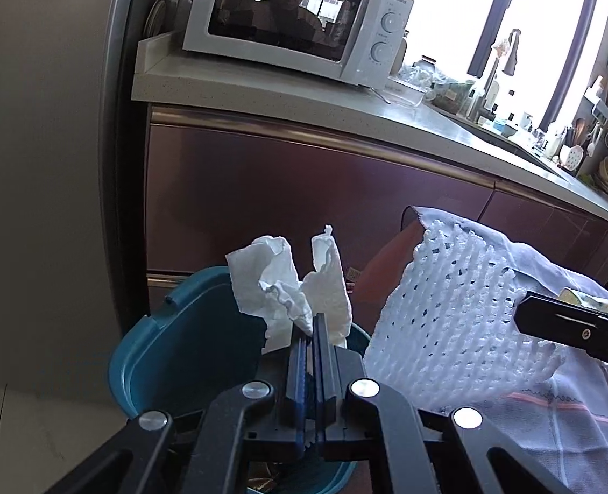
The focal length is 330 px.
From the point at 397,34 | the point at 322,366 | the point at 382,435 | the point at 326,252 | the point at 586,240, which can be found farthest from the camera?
the point at 586,240

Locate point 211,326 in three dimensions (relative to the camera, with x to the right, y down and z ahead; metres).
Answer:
(-0.096, 0.082, 0.326)

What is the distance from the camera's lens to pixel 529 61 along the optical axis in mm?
1190

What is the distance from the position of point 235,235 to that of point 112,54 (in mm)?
369

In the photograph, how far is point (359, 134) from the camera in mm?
511

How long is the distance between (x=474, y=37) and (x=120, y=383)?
1569 millimetres

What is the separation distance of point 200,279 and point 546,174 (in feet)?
3.209

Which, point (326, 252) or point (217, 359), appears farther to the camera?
point (217, 359)

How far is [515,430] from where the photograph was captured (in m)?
0.186

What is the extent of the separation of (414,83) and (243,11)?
0.692 metres

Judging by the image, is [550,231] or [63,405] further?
[550,231]

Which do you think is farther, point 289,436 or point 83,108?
point 83,108

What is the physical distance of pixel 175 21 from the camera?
20.42 inches

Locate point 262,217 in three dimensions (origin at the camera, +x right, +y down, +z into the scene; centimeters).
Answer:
(-7.1, -5.1, 56.9)

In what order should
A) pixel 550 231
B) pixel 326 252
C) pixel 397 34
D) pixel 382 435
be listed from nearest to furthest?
pixel 382 435
pixel 326 252
pixel 397 34
pixel 550 231

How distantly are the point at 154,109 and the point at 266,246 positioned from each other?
391mm

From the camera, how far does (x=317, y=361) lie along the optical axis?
0.097 metres

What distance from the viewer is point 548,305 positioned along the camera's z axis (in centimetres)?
13.3

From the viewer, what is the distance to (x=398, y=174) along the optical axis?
573 millimetres

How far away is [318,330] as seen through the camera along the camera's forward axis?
0.109 metres

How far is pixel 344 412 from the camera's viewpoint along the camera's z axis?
0.077 m

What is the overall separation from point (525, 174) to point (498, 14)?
0.948 m

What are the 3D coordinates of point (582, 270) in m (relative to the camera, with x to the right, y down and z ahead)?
(1.375, 0.128, 1.197)
